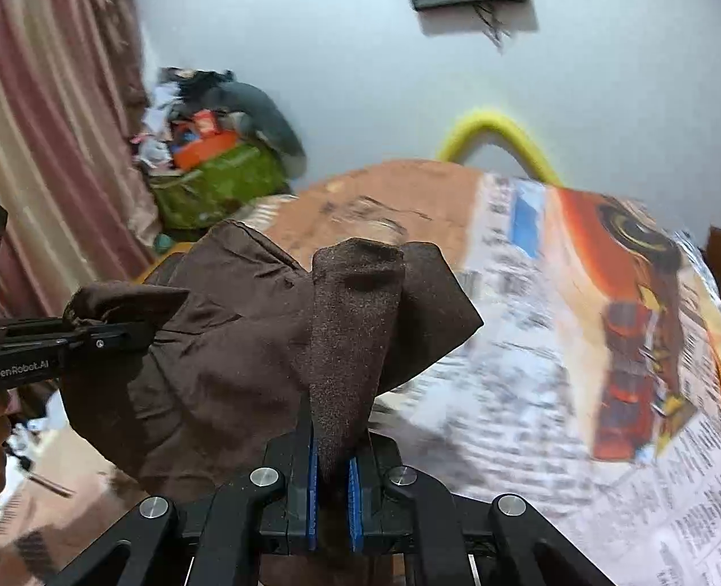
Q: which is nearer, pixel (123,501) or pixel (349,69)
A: pixel (123,501)
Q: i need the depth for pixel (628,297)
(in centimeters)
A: ~34.1 cm
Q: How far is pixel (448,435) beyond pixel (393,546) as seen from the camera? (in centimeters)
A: ~16.9 cm
